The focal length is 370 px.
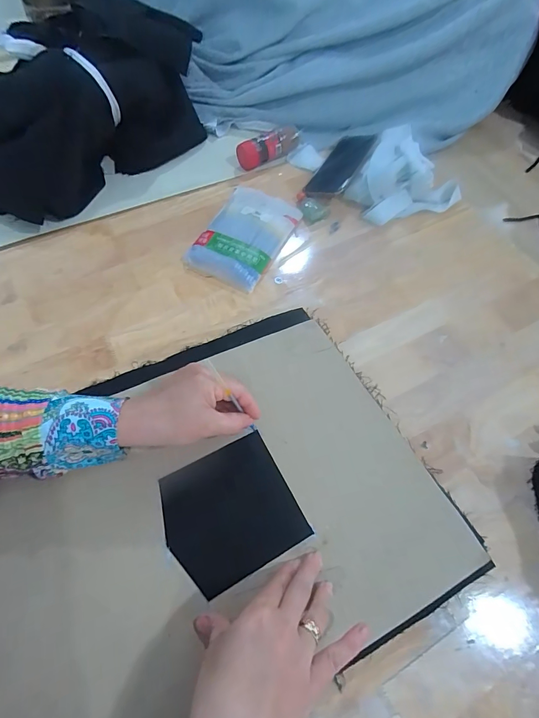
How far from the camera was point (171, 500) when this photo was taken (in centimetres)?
35.6

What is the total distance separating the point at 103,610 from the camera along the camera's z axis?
1.024ft

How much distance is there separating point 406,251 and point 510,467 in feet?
1.040

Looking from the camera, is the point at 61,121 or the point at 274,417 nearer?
the point at 274,417

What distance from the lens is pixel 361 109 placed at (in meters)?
0.654

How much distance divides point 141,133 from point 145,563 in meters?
0.615

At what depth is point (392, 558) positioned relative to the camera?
0.340 meters

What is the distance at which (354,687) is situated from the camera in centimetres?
30.7

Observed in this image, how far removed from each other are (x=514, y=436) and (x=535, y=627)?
0.180 m

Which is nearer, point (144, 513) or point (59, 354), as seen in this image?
point (144, 513)

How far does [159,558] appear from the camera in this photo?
33.2 cm

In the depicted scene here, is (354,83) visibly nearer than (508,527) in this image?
No

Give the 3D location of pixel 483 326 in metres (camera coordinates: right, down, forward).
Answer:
(0.282, -0.043, 0.484)

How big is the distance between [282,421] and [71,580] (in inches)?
9.42

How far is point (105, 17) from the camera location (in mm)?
514

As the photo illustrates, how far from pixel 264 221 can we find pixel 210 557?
1.435 feet

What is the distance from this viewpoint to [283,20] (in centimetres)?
60.8

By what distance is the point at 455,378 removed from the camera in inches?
17.64

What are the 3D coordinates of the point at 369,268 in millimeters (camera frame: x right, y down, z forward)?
(143, -129, 525)

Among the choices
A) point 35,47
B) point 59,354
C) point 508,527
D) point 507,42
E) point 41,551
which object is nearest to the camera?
point 41,551

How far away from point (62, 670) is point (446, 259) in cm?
63.4

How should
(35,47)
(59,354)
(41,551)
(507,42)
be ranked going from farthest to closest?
(507,42) → (35,47) → (59,354) → (41,551)

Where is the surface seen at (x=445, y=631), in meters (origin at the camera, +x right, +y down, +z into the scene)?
(0.156, 0.242, 0.326)
